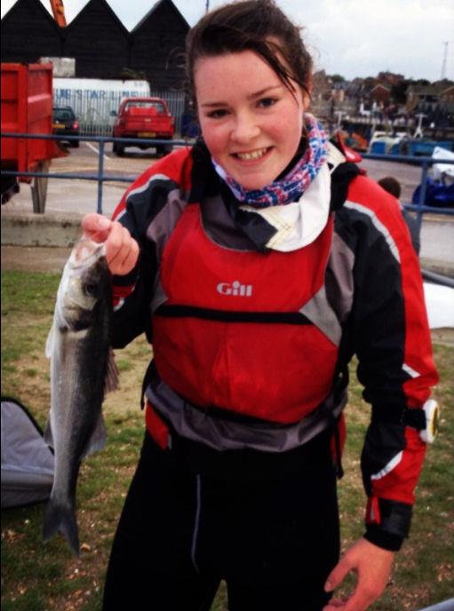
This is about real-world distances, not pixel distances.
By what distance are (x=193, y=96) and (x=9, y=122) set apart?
17.7 feet

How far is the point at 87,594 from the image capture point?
3.19 meters

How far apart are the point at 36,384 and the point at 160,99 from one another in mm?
3383

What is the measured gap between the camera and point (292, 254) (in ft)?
5.41

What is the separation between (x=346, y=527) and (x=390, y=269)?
2433 millimetres

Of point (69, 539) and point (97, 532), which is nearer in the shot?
point (69, 539)

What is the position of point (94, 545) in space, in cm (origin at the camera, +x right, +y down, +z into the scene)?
(-55, 100, 348)

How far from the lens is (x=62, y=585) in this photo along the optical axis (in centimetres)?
323

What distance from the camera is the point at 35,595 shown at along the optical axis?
318cm

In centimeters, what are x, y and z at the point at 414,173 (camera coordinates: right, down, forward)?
(579, -407, 2592)

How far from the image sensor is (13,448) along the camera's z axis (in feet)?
12.5

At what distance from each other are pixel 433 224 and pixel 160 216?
46.3 ft

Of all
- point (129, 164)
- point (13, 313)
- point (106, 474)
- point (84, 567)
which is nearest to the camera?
point (84, 567)

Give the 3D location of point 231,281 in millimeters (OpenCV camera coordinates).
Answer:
(9, -48, 1660)

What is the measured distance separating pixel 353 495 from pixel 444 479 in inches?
22.5

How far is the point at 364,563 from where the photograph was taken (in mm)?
1709

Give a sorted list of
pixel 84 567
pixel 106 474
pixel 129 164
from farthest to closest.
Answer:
1. pixel 129 164
2. pixel 106 474
3. pixel 84 567

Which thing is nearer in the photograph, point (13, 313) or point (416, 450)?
point (416, 450)

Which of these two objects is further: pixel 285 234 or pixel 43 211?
pixel 43 211

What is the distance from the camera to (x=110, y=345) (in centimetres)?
155

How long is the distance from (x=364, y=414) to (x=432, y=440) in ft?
11.0

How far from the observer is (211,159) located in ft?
5.65

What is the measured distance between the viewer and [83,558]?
3.40 m
